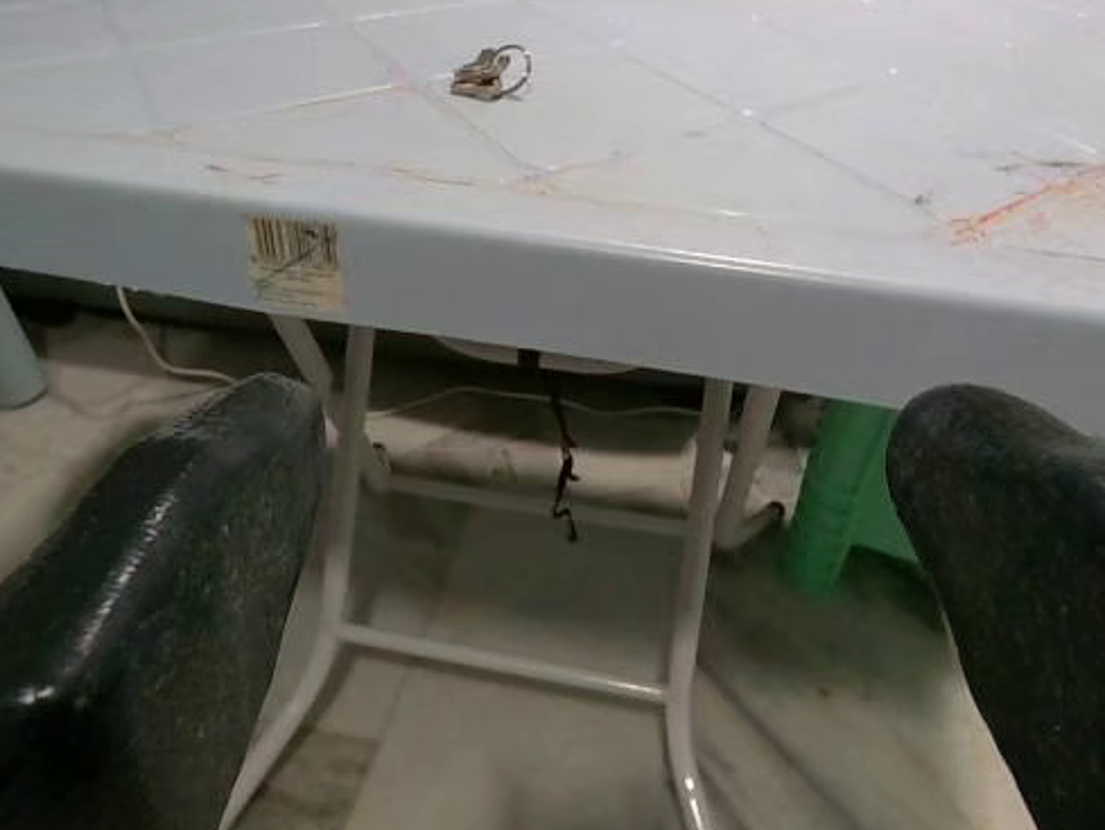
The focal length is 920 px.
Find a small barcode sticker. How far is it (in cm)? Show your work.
Position in the image: (292, 249)
Endpoints: (296, 222), (296, 308)
Size in the image = 308 − 222 = 86 px
Real size ≈ 2.8 cm
Distance from the camera = focal length × real size / size in the image = 920 × 2.8 / 86 = 30.0 cm
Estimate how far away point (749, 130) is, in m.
0.37
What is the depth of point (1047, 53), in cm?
48.1
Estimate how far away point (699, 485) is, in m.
0.80
